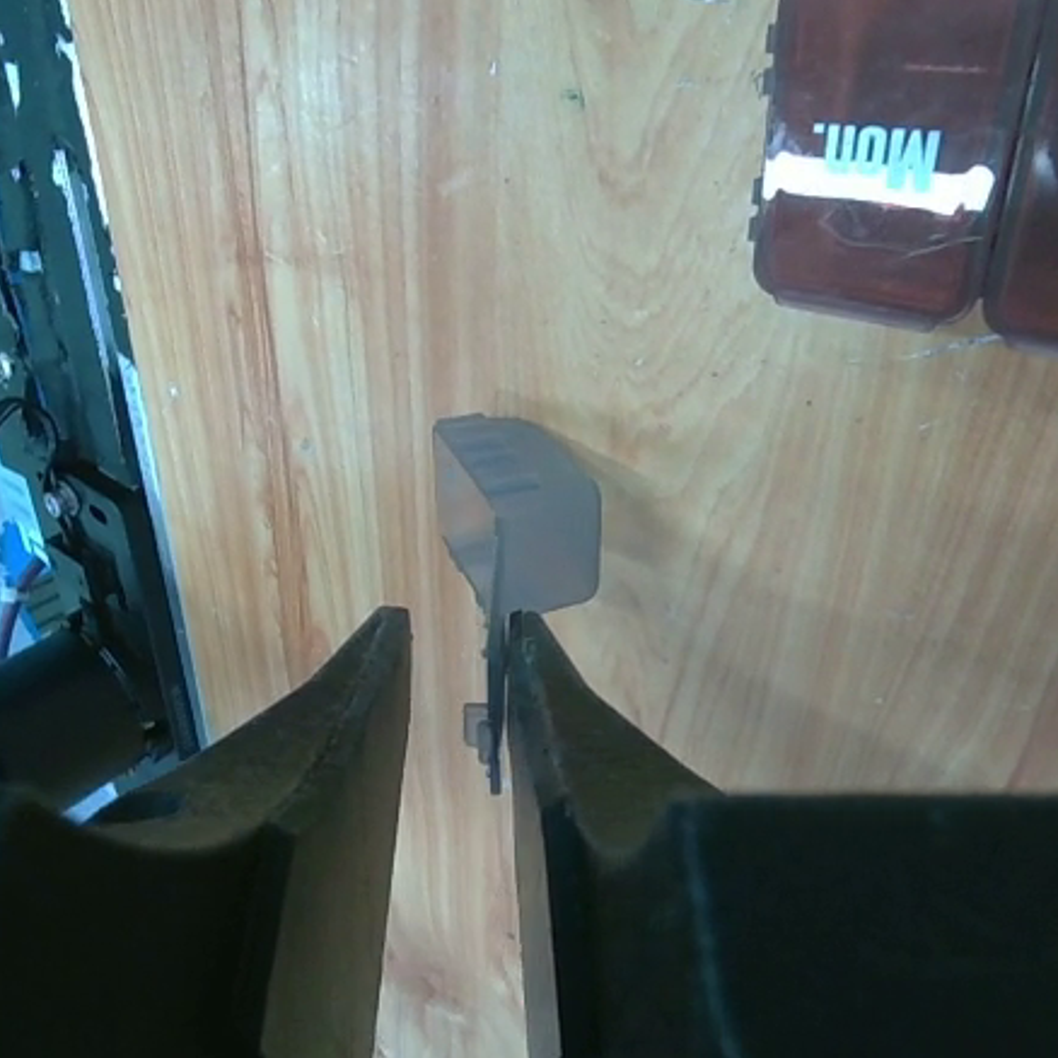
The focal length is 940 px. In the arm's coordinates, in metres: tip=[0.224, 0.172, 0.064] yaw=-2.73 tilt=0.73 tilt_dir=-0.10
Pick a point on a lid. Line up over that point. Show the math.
Lid: pixel (899, 47)
Going straight down, the gripper lands at: (548, 564)
Offset right in the picture ≈ 0.043 m
Offset up in the picture ≈ 0.085 m
Picture right, in the arm's axes = (cos(yaw), sin(yaw)) = (cos(-2.73), sin(-2.73)) = (-0.916, -0.400)
Picture up, in the arm's axes = (-sin(yaw), cos(yaw)) = (0.400, -0.916)
Move = offset right × picture right + offset up × picture up = 0.043 × (-0.916, -0.400) + 0.085 × (0.400, -0.916) = (-0.005, -0.095) m
Goal = tip + move = (0.224, 0.172) + (-0.005, -0.095) = (0.219, 0.077) m
Distance to move = √((-0.005)² + (-0.095)²) = 0.095 m
Already lined up (within 0.02 m)? 0.095 ≥ 0.02, so no
